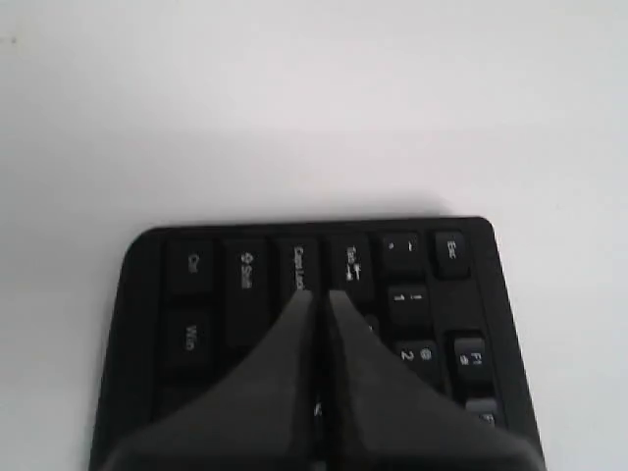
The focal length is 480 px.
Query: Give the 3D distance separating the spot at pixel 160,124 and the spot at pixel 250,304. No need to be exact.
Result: 0.09 m
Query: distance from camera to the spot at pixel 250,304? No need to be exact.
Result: 0.17 m
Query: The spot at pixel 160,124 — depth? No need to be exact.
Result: 0.21 m
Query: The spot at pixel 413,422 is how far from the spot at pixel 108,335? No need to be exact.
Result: 0.14 m
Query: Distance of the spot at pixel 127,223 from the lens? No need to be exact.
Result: 0.19 m
